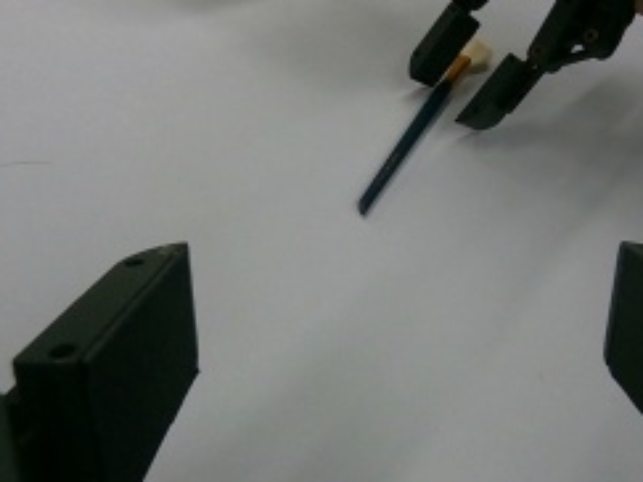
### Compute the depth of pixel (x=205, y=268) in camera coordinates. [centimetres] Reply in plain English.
Pixel (x=205, y=268) is at a depth of 19.8 cm.

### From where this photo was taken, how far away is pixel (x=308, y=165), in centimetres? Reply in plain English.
Pixel (x=308, y=165) has a depth from the camera of 24.3 cm.

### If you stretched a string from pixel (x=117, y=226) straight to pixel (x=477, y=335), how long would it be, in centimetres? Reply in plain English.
The straight-line distance between pixel (x=117, y=226) and pixel (x=477, y=335) is 13.2 cm.

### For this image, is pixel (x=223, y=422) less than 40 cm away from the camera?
yep

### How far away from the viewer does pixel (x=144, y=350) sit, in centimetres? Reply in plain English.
Along the camera's viewing axis, pixel (x=144, y=350) is 8.1 cm out.

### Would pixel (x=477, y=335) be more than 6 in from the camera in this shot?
yep

